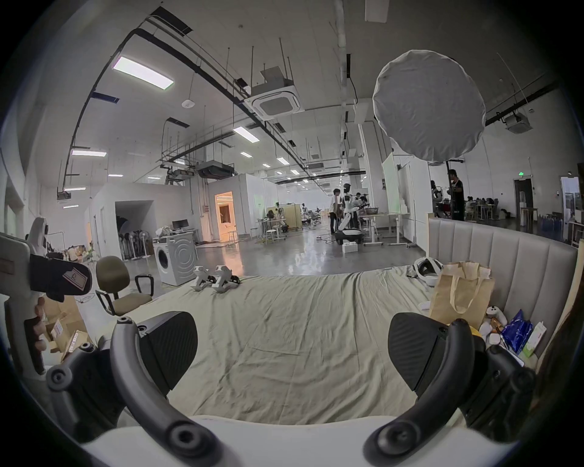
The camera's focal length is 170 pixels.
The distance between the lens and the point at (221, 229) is 771 centimeters.
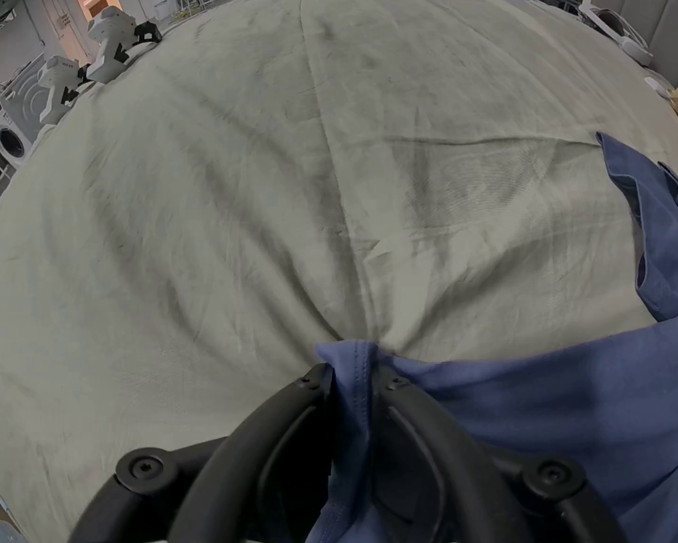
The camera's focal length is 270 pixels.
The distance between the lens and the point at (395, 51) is 18 centimeters.
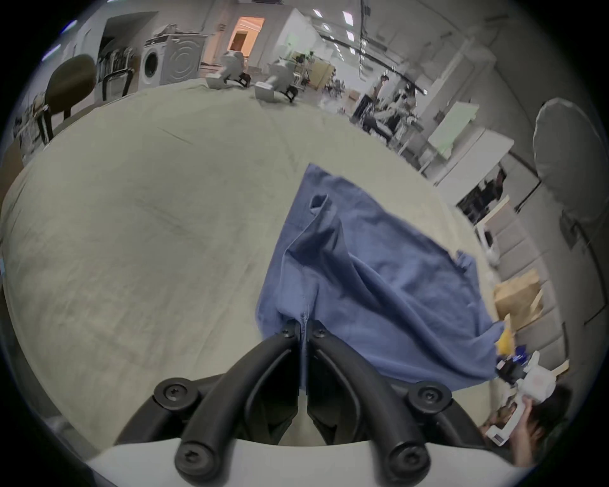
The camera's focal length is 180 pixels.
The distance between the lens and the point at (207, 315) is 12 centimeters.
